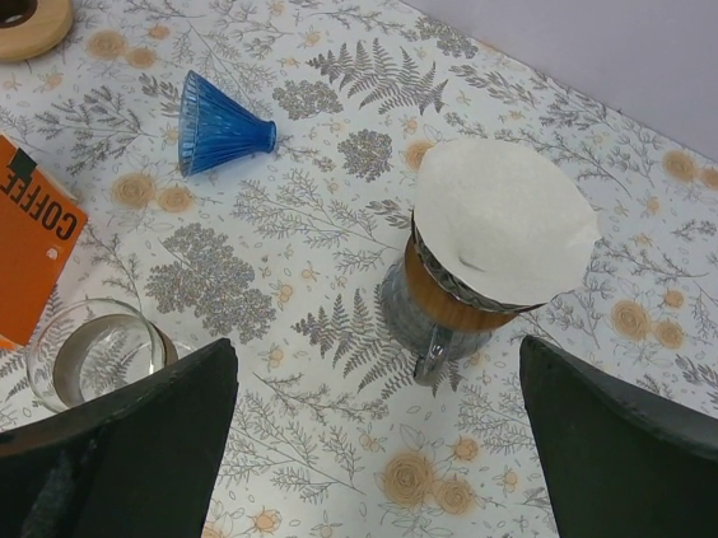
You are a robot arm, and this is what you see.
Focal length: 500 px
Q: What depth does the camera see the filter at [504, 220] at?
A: 0.298m
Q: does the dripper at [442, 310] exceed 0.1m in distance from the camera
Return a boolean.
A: true
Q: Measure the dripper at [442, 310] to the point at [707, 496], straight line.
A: 0.287m
